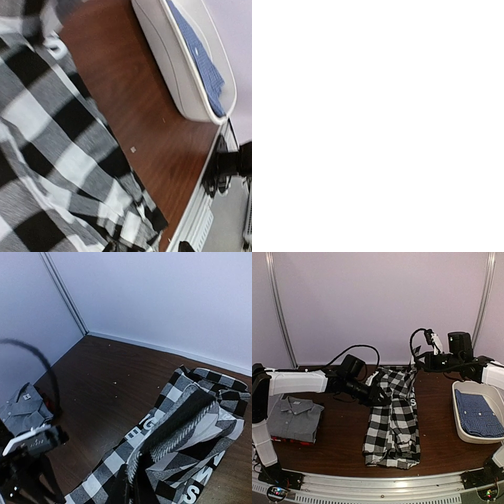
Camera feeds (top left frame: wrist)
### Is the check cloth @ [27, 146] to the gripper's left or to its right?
Left

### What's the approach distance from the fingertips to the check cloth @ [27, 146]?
About 8.9 cm

